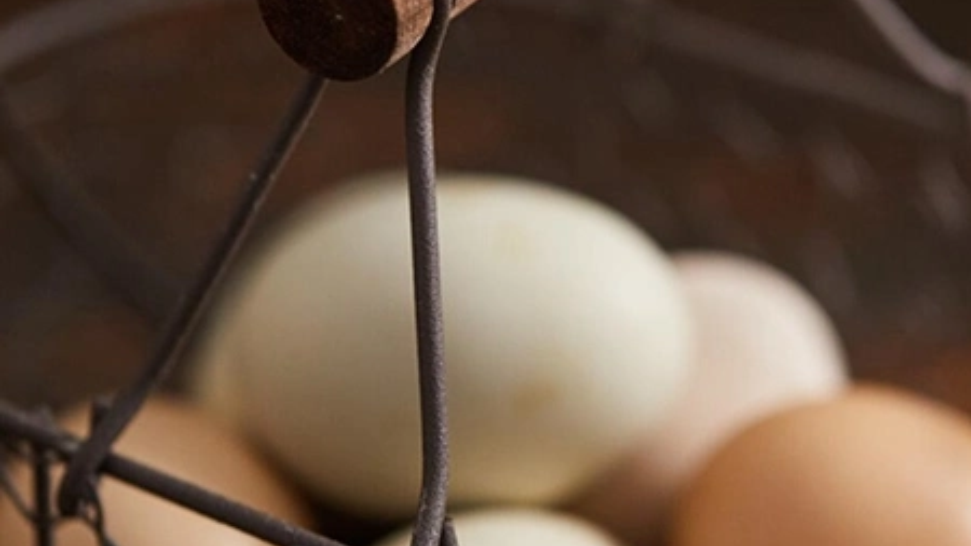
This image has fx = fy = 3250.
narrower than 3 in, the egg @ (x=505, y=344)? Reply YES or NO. YES.
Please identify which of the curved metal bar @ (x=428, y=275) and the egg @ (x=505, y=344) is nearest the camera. The curved metal bar.
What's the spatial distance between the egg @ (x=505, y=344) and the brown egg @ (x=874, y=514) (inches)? Around 1.9 in.
